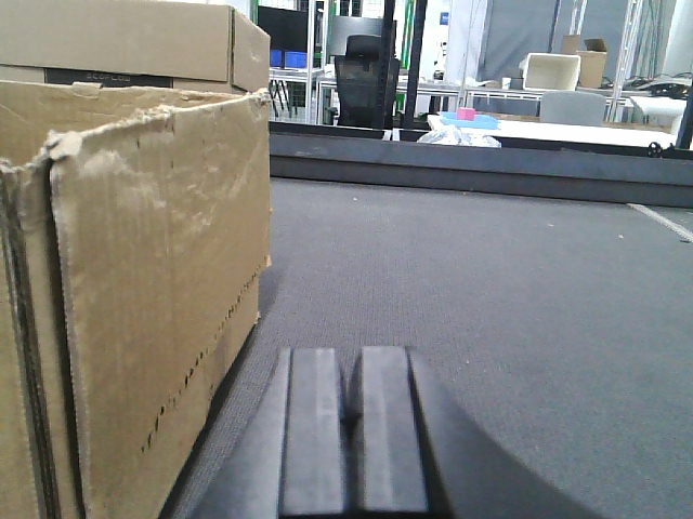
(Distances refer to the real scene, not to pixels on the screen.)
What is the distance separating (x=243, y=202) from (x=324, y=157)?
27.26 inches

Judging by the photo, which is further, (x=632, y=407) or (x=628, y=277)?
(x=628, y=277)

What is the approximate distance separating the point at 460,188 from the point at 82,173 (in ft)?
3.228

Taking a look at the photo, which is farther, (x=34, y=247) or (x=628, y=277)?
(x=628, y=277)

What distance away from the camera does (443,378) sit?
0.447 metres

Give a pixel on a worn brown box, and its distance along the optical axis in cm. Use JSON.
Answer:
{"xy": [153, 293], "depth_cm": 22.6}

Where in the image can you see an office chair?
(363, 76)

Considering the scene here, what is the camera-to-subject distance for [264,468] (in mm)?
75

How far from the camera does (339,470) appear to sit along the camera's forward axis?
0.075m

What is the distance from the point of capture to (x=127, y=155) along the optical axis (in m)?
0.194

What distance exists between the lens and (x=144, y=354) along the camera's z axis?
223mm

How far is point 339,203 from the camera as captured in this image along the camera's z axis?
34.53 inches

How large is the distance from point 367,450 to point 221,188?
25.5cm

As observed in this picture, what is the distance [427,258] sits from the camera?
65.0 centimetres

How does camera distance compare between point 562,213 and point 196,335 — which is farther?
point 562,213

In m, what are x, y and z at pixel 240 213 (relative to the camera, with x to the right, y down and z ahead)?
(-0.073, -0.021, 0.379)

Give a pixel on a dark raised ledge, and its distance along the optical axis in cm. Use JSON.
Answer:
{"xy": [487, 174], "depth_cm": 107.4}

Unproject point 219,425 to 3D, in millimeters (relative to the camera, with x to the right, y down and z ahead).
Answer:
(-74, 108, 317)

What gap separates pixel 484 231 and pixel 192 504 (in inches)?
22.02

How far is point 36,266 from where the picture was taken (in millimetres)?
157
